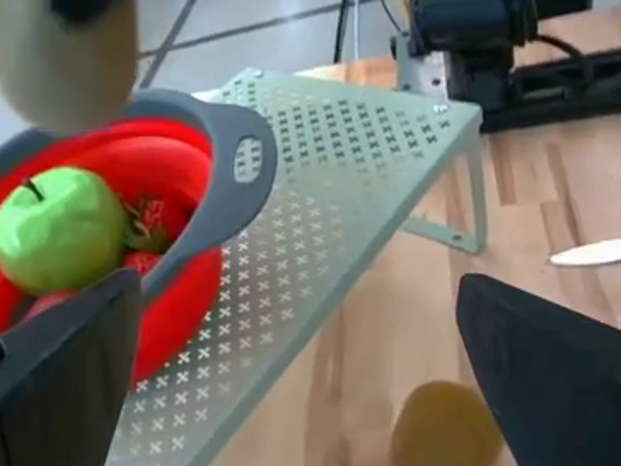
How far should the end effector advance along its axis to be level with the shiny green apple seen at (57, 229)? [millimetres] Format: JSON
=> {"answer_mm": 167}
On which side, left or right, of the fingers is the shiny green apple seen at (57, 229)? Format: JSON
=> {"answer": "left"}
